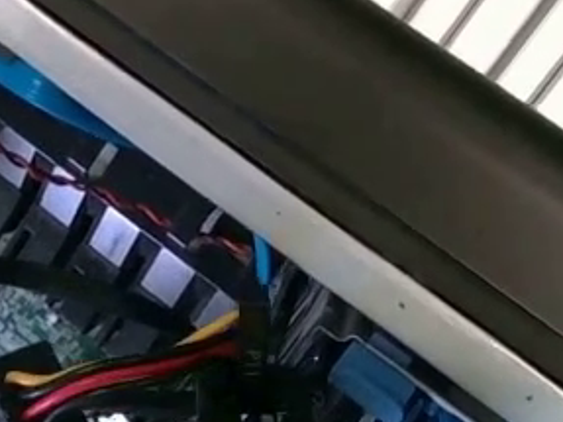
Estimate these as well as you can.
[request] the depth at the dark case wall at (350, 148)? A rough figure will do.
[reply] about 15 cm
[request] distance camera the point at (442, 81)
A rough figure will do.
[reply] about 15 cm
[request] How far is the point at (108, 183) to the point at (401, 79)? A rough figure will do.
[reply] about 10 cm
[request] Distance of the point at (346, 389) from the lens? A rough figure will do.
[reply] about 17 cm
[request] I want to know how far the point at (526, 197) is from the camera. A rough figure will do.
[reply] about 14 cm
